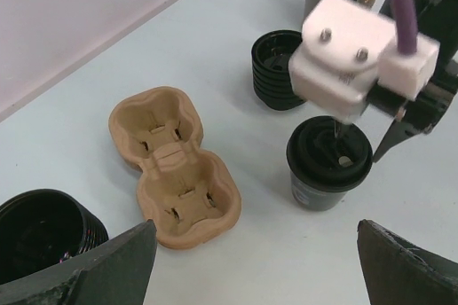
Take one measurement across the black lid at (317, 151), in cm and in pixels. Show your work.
Physical size ≈ 8.7 cm
Endpoints: (288, 141), (369, 169)
Apparent size = sqrt((369 - 288)^2 + (169 - 141)^2) = 86 px
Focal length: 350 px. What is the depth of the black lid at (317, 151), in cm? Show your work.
Distance = focal length * physical size / apparent size = 350 * 8.7 / 86 = 35.4 cm
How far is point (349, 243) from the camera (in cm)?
42.1
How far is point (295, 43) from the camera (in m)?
0.477
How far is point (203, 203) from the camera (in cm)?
42.1
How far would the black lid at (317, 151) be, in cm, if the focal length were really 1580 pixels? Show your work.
Distance = focal length * physical size / apparent size = 1580 * 8.7 / 86 = 159.8 cm
